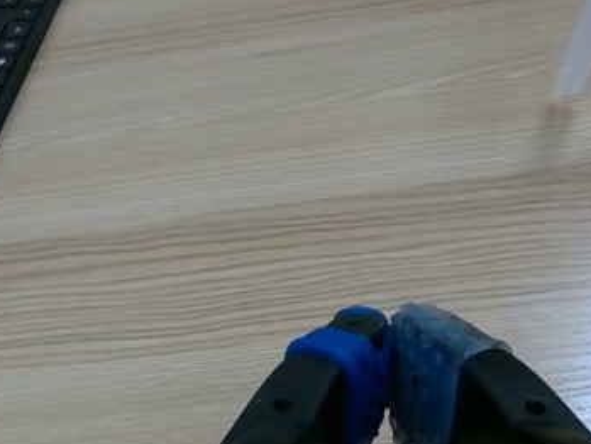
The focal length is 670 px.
**Question:** Which one is more distant from the lens: the spot at (254, 255) or the spot at (483, 21)?
**Answer:** The spot at (483, 21).

**Question:** am i right that the spot at (451, 283) is further from camera than the spot at (544, 21)
True or false?
**Answer:** False.

**Question:** how far away is the spot at (544, 21) from the spot at (432, 405)
(in mm)
**Answer:** 362 millimetres.

**Question:** How far is the spot at (53, 161) from where the picture was taken? (in mm)
**Answer:** 379 millimetres.

**Question:** Camera distance of the spot at (56, 288)? (in mm)
**Answer:** 309 millimetres.

**Question:** Please report the distance between the lens and the spot at (432, 405). (in mm)
**Answer:** 97 millimetres.

**Question:** How far do you reckon the spot at (53, 161) is from the spot at (56, 288)? (in mm)
**Answer:** 97 millimetres.

